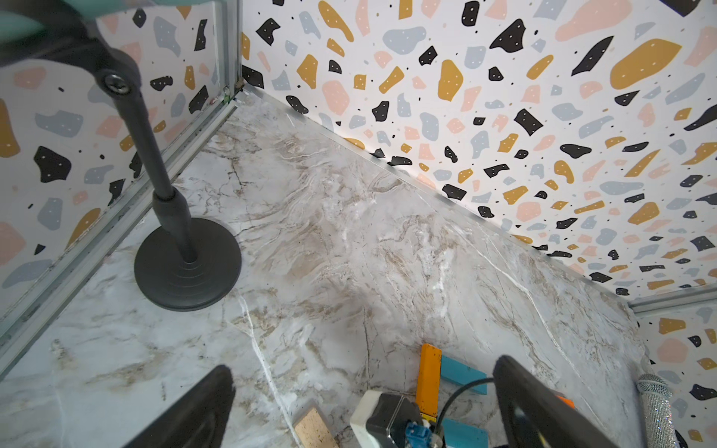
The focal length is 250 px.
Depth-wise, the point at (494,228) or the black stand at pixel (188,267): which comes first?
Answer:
Should be the black stand at pixel (188,267).
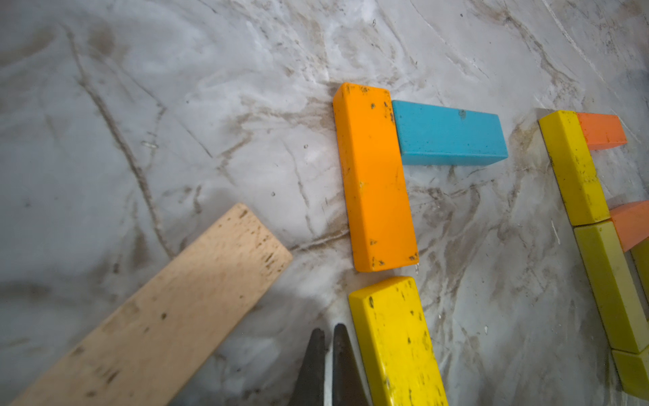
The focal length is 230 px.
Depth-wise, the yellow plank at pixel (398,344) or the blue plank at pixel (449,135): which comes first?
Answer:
Should be the yellow plank.
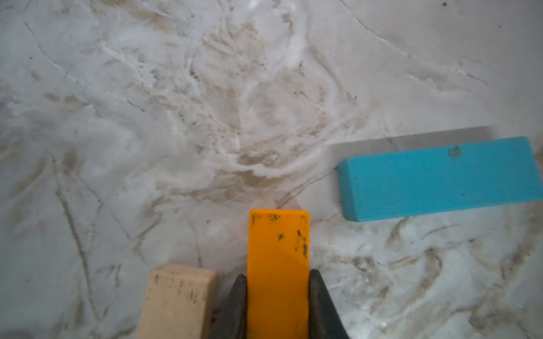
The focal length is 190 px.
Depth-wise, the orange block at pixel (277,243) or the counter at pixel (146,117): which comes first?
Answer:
Should be the orange block.
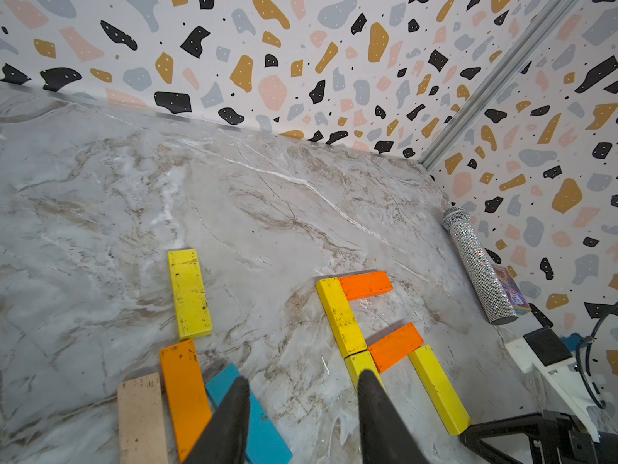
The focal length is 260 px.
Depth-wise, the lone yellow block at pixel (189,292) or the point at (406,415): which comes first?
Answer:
Should be the lone yellow block at pixel (189,292).
